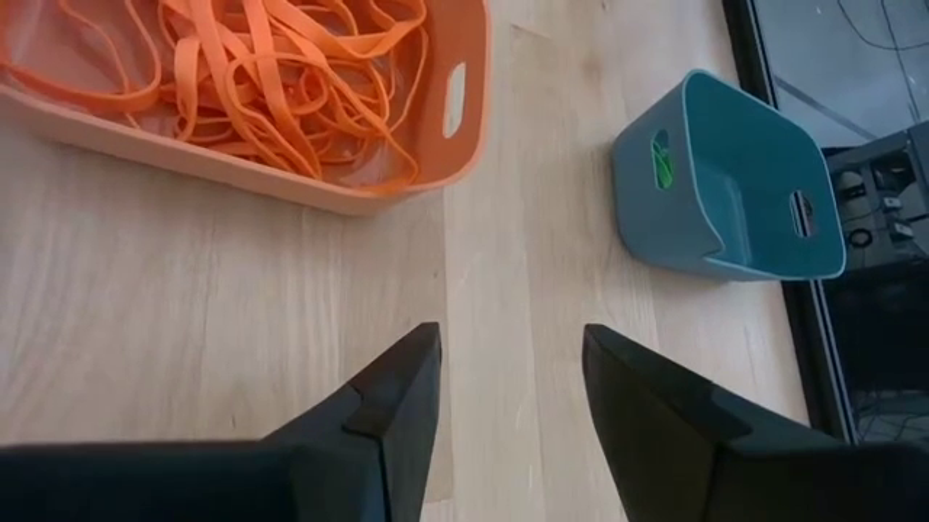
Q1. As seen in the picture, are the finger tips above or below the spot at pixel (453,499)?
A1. above

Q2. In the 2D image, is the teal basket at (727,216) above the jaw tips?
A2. yes

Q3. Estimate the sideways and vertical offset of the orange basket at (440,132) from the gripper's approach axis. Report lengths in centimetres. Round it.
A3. 2 left and 4 up

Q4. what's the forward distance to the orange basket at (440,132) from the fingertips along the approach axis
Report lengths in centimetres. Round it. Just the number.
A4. 9

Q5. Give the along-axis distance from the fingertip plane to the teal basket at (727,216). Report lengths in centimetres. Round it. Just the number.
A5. 23

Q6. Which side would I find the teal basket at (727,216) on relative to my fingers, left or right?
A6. right

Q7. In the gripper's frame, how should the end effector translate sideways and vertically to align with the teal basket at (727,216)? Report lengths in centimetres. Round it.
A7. 18 right and 3 down

